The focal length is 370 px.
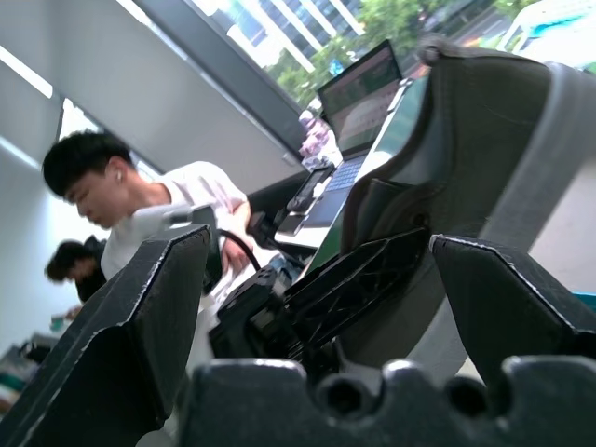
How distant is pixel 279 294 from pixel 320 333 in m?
0.024

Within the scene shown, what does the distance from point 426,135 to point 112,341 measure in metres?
0.140

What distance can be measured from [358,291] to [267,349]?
4.6 centimetres

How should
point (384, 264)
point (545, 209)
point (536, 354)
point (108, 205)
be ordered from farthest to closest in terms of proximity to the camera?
point (108, 205) > point (384, 264) > point (545, 209) > point (536, 354)

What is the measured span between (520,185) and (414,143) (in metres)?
0.050

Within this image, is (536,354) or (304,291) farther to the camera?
(304,291)

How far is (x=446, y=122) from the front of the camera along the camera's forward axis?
13.9 centimetres

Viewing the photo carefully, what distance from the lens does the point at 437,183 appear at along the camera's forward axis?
0.151 m

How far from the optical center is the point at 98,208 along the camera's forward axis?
899 mm

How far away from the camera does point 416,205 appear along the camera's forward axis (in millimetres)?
157

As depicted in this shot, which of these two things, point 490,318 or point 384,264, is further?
point 384,264

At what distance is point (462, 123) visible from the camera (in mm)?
136

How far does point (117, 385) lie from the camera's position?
0.059 m

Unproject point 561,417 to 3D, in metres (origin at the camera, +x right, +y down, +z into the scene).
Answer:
(0.033, 0.024, 0.046)

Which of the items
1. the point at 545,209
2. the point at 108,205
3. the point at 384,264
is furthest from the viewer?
the point at 108,205

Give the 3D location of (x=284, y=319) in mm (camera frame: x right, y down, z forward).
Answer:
(-4, 41, 157)

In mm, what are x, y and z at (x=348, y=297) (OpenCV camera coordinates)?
(23, 31, 156)

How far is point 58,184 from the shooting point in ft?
2.882

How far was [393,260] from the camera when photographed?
0.157 meters

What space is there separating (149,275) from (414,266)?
0.119 m

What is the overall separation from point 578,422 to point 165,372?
6.4 centimetres

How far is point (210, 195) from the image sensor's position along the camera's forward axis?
976 mm

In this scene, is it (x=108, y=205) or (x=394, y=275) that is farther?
(x=108, y=205)
